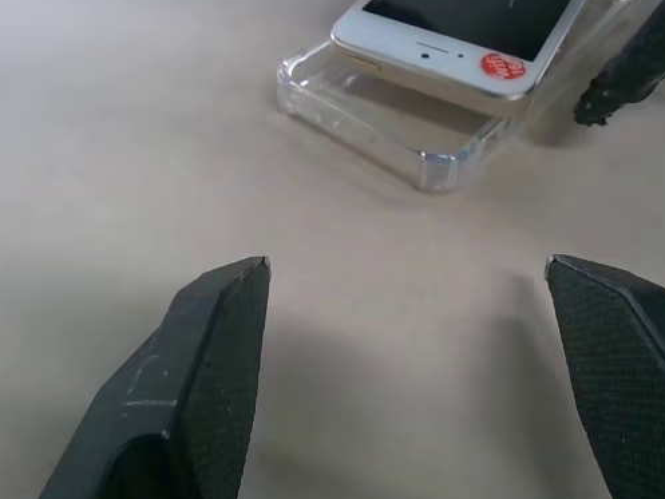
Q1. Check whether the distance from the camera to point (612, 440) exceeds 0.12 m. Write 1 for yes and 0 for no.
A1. 0

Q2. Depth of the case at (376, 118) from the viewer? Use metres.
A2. About 0.141 m from the camera.

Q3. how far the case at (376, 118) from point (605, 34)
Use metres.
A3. Close to 0.081 m.

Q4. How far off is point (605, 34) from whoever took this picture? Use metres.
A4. 0.157 m or so.

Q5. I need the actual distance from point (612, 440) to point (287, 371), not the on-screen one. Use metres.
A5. About 0.055 m apart.

